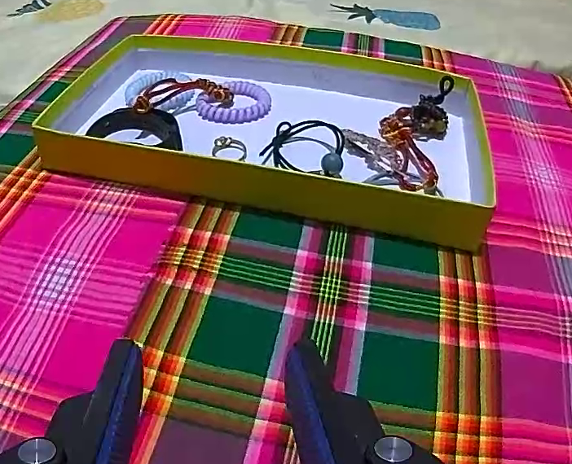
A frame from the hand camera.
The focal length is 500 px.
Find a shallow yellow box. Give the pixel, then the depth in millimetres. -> (253,194), 274 mm
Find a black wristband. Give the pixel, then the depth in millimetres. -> (130,120), 325 mm
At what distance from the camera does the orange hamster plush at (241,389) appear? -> Not in view.
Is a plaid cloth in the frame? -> Yes.
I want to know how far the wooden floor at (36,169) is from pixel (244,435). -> No wooden floor visible.
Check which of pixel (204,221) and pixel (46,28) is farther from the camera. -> Pixel (46,28).
